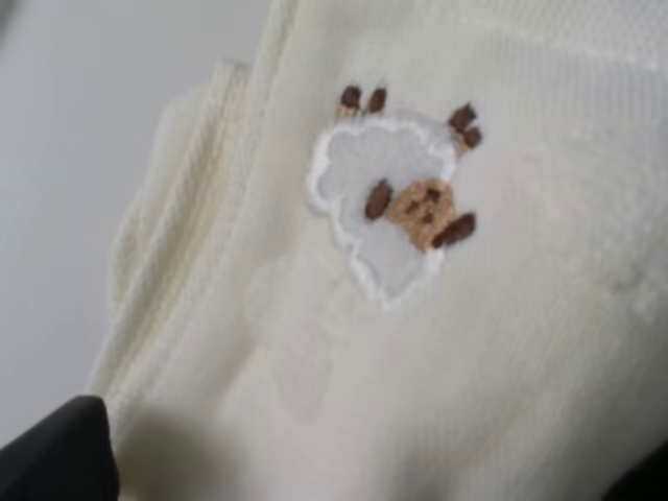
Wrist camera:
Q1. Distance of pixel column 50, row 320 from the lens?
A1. around 0.237 m

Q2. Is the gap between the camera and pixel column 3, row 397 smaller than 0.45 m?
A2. yes

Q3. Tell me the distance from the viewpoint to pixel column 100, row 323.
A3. around 0.231 m

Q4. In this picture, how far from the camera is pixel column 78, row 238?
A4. around 0.236 m

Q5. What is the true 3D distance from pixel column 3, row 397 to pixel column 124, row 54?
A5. around 0.135 m

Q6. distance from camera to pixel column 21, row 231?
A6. around 0.242 m

